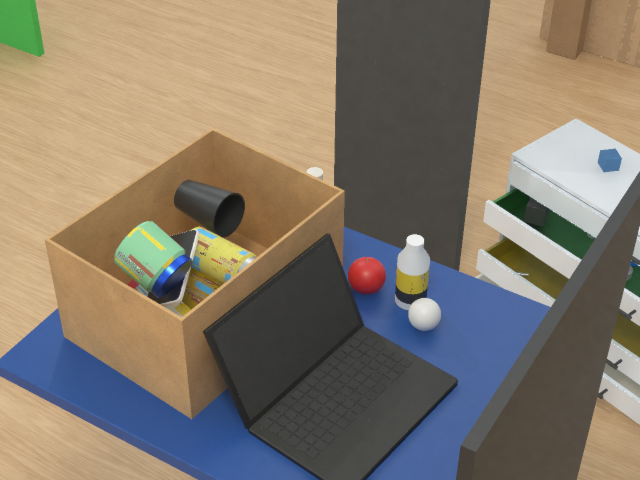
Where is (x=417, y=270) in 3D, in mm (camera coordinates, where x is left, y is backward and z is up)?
(-168, -1927, -53)

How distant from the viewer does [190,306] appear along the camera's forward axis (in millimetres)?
1891

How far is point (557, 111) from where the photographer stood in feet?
12.969

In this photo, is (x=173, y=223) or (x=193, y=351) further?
(x=173, y=223)

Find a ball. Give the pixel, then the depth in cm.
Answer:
[424,314], 191.2 cm

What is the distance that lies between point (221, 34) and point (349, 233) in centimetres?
237.4

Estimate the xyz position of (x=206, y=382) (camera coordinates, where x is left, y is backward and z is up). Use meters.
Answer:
(0.181, -1.782, -0.227)

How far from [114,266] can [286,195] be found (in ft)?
1.072

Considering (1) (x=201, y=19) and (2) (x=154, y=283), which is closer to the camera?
(2) (x=154, y=283)

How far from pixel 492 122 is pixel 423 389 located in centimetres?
221.2

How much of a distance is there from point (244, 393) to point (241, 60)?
2.618 metres

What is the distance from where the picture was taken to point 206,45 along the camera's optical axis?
4282 mm

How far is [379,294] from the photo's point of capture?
201.9cm

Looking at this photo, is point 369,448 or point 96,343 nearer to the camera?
point 369,448

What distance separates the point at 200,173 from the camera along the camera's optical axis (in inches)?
80.71

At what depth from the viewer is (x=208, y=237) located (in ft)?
6.160

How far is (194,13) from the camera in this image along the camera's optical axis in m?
4.471

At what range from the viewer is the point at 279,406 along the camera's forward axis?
1.798 meters

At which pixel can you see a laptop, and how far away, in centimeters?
(321, 371), 185.8 centimeters
